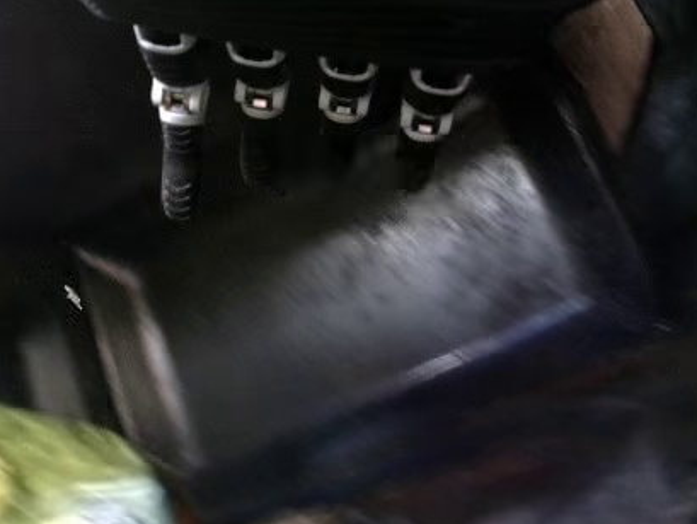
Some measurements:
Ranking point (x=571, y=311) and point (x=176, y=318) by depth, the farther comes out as point (x=176, y=318).
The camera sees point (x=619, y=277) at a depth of 29.7 centimetres.
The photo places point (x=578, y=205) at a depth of 31.0 centimetres.
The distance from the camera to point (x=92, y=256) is 36.2 centimetres.
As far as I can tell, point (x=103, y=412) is 34.3 centimetres from the camera.
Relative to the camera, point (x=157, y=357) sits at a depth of 36.4 centimetres.
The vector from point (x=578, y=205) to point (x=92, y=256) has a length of 27.5 centimetres.
